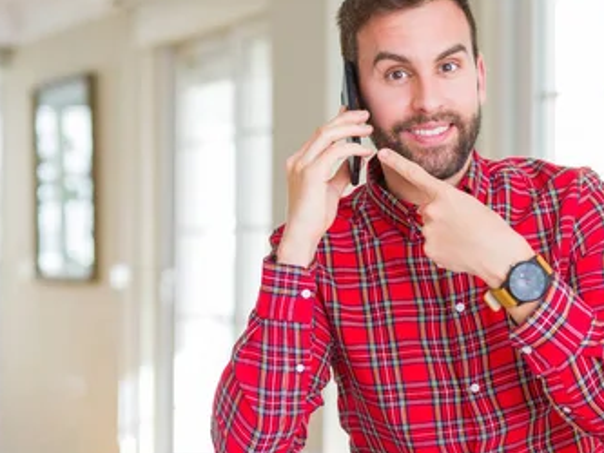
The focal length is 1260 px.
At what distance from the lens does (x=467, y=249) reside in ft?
4.86

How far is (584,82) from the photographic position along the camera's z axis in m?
3.76

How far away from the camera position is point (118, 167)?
607 cm

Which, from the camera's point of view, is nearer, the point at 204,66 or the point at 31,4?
the point at 204,66

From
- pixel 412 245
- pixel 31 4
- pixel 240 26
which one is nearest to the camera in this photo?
pixel 412 245

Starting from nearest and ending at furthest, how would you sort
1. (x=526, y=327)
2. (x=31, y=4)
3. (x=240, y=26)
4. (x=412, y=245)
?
(x=526, y=327) < (x=412, y=245) < (x=240, y=26) < (x=31, y=4)

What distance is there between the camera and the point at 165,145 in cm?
581

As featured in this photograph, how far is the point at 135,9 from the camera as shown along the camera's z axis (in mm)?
5843

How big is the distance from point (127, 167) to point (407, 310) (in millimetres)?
4408

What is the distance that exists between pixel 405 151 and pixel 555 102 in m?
2.35

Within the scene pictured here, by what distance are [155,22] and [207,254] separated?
1057 millimetres

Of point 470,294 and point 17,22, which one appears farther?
point 17,22

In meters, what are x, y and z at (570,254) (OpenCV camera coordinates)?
(0.34, 0.04, 1.63)

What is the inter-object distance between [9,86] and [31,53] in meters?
0.30

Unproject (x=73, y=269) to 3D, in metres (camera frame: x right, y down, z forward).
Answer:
(-1.17, 0.22, 6.44)

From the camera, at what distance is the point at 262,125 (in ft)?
16.8

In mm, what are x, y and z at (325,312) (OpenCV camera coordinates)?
(32, 117, 1709)

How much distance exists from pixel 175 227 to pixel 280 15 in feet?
5.62

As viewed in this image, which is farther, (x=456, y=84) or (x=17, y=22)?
(x=17, y=22)

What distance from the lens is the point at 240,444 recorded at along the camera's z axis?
150 cm

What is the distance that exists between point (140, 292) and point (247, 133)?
3.52 ft

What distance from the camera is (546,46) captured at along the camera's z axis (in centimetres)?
390

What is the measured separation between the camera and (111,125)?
6.14 metres
